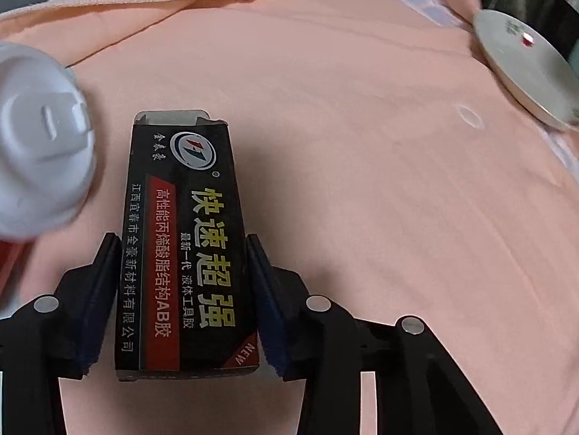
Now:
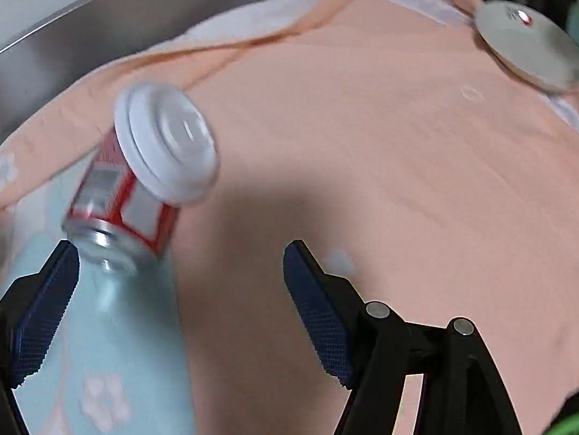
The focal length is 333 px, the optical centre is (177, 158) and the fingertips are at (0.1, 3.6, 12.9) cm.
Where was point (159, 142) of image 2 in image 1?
out of view
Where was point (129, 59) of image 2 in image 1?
[20, 12]
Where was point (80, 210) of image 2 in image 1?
out of view
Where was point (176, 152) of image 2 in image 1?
[17, 160]
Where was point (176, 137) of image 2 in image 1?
[21, 137]
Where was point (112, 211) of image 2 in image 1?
out of view
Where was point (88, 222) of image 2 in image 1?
out of view
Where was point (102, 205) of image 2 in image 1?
out of view
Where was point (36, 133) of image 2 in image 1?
out of view
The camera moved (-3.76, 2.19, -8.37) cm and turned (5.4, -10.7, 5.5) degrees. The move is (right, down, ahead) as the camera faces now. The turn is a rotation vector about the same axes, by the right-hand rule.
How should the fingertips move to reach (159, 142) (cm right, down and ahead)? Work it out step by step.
In image 1: out of view, so can't triangulate
Depth ≈ 20.0 cm
Right of the camera = (x - centre x) · depth / focal length = (159 - 177) · 20.0 / 333 = -1.1 cm
Down from the camera = (y - centre y) · depth / focal length = (142 - 158) · 20.0 / 333 = -1.0 cm
Offset = (right, down, depth) - fingertips = (-1.1, -1.0, 20.0) - (0.1, 3.6, 12.9) = (-1.2, -4.6, 7.1) cm
Between the fingers? no
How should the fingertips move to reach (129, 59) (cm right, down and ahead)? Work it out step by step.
In image 1: (20, 12)
Lens distortion: too large to triangulate
Depth ≈ 33.2 cm
Right of the camera ≈ -5.0 cm
Down from the camera ≈ -10.3 cm
Offset = (right, down, depth) - fingertips = (-5.0, -10.3, 33.2) - (0.1, 3.6, 12.9) = (-5.1, -13.9, 20.3) cm
Between the fingers? no
